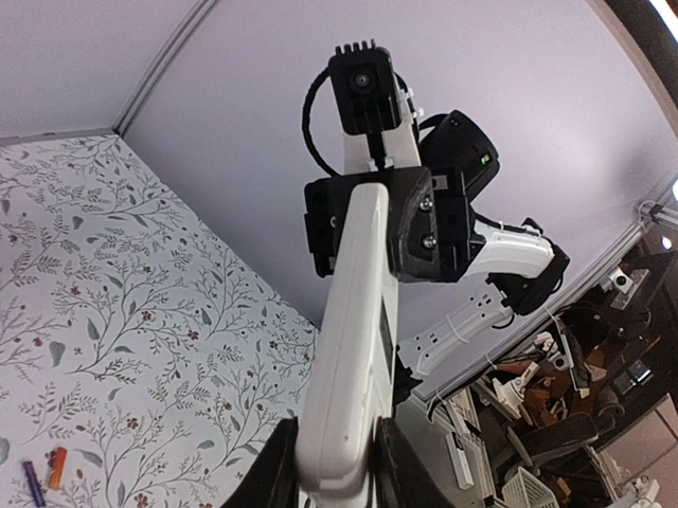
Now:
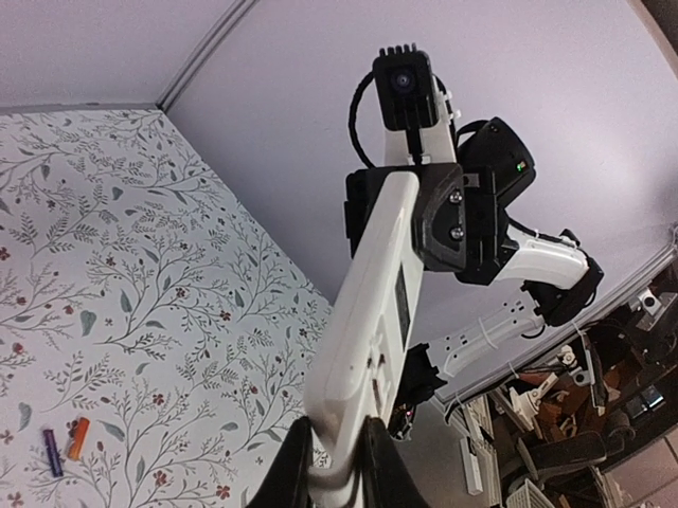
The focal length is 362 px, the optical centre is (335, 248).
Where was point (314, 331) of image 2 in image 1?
[284, 342]
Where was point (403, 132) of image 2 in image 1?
moved
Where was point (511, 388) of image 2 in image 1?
[493, 379]
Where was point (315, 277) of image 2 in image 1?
[281, 288]
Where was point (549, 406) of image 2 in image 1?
[536, 392]
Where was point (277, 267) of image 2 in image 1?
[242, 282]
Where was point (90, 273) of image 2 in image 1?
[56, 304]
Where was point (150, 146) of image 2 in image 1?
[108, 172]
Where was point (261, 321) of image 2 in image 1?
[229, 337]
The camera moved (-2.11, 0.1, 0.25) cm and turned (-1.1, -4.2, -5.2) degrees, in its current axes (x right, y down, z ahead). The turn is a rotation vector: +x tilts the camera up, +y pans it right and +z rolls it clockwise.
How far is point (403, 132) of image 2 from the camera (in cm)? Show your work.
In image 1: it moved, so can't triangulate
Depth by eye: about 22.4 cm
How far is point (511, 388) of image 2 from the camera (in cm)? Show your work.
In image 1: (493, 379)
Lens distortion: too large to triangulate
Depth by eye: about 131.6 cm
